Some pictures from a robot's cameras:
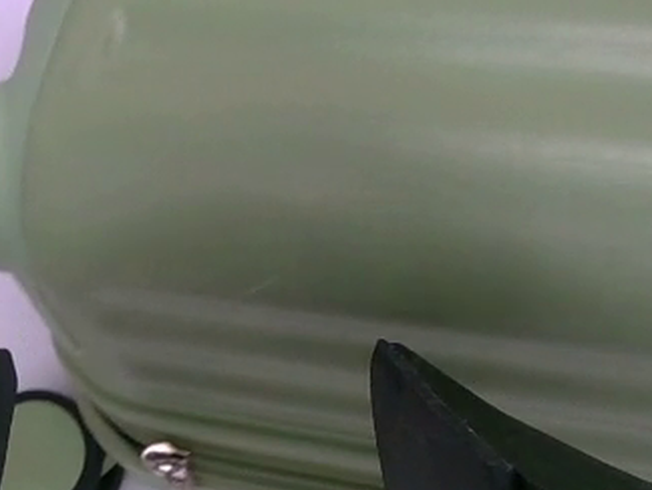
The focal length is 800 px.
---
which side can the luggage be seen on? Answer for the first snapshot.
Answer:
right
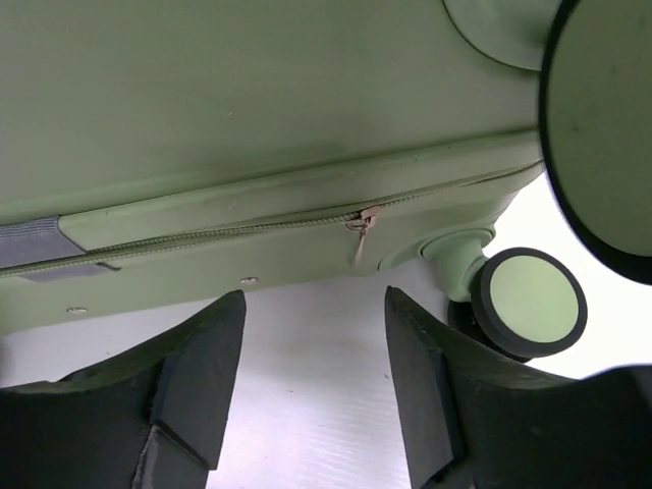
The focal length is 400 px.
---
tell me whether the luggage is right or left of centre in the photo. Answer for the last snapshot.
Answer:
left
